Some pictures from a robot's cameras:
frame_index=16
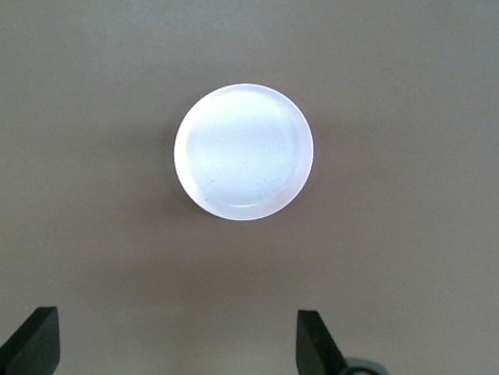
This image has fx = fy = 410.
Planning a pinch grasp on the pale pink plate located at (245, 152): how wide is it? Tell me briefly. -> Somewhere near 18.7 centimeters.
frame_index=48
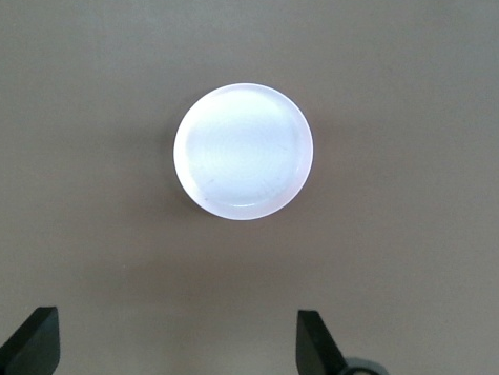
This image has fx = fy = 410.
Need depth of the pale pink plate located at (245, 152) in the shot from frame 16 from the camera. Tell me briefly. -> About 55.6 centimeters.
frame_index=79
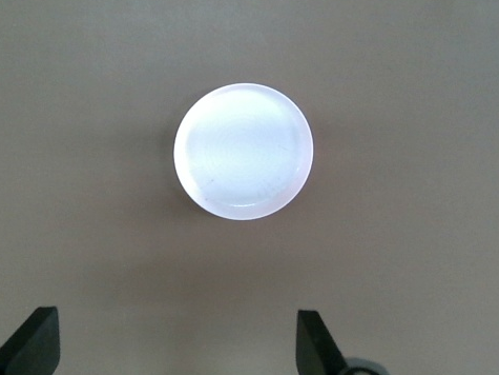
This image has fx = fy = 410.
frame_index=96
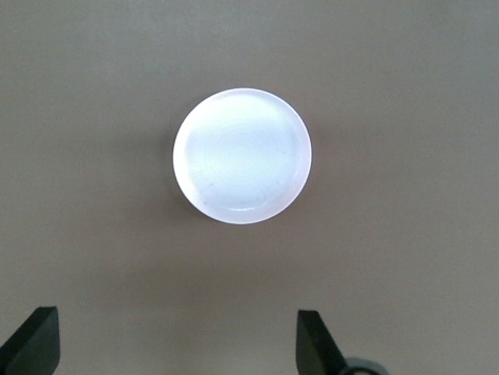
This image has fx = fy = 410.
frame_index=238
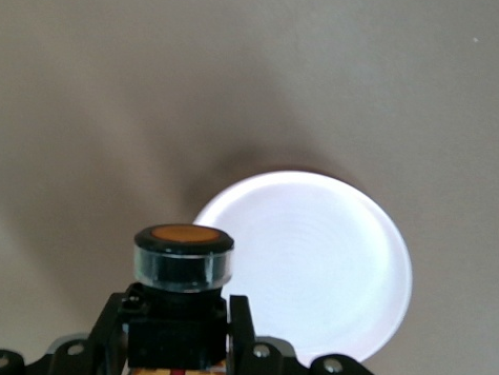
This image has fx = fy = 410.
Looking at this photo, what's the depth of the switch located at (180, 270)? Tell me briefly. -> Roughly 12.5 centimeters.
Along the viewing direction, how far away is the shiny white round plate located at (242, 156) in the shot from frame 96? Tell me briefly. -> Roughly 55.9 centimeters.
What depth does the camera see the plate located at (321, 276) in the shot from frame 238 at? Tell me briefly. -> Around 34.7 centimeters.
